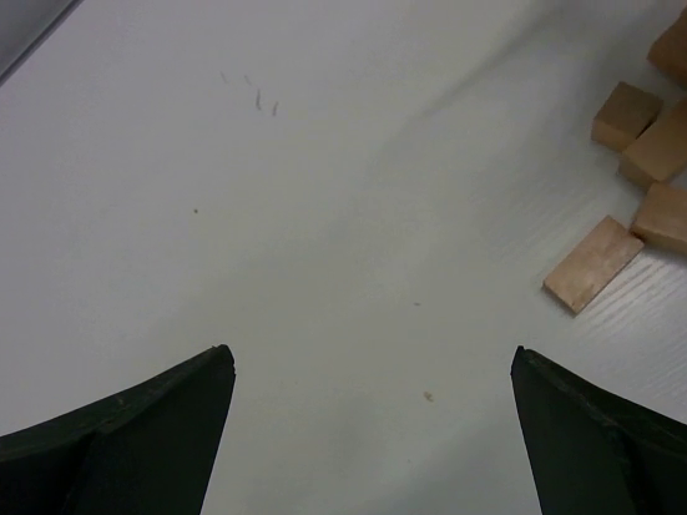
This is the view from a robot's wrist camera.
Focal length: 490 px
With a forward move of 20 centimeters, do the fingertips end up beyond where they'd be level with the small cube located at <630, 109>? yes
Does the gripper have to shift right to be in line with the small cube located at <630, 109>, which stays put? yes
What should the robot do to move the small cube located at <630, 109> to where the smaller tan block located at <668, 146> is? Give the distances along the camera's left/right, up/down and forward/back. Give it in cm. right by 1.5 centimeters; down by 2.2 centimeters; back by 0.8 centimeters
